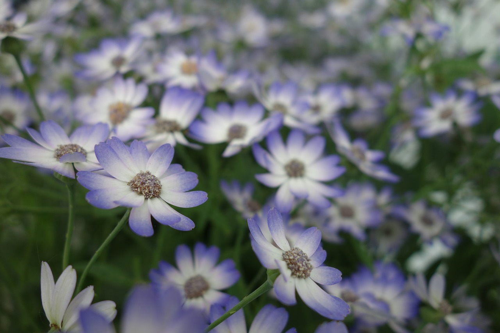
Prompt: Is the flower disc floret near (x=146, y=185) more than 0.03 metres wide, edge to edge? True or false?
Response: False

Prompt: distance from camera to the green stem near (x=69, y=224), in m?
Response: About 0.188 metres.

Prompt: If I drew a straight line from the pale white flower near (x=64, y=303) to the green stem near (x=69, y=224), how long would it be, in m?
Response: Around 0.031 metres, point to point.

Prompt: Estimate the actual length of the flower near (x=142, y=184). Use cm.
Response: I'd put the flower near (x=142, y=184) at 4.7 centimetres.

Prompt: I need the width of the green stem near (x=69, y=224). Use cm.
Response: Probably around 0.2 centimetres.

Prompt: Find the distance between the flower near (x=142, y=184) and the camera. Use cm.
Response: Somewhere near 19.1 centimetres.

